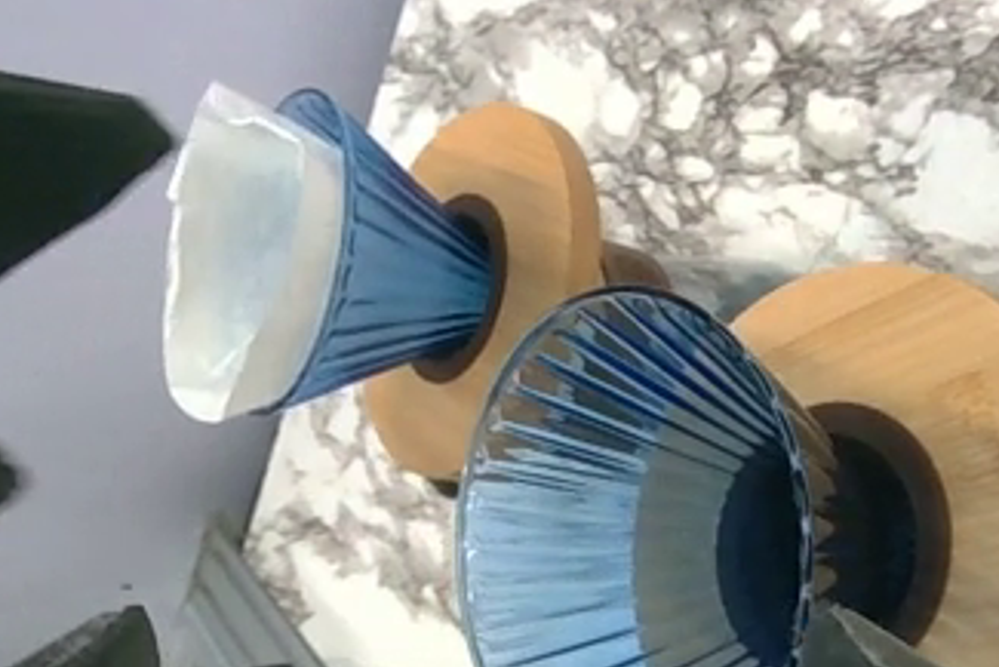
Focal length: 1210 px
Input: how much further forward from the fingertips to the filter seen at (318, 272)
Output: roughly 0.160 meters
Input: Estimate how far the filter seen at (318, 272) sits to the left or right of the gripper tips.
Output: 0.046 meters left
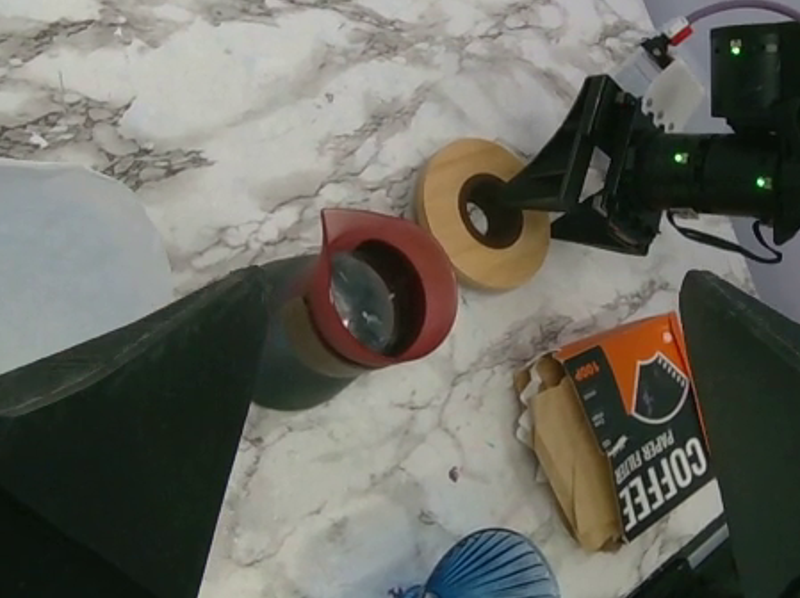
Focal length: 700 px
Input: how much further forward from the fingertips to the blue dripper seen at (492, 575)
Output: roughly 0.009 meters
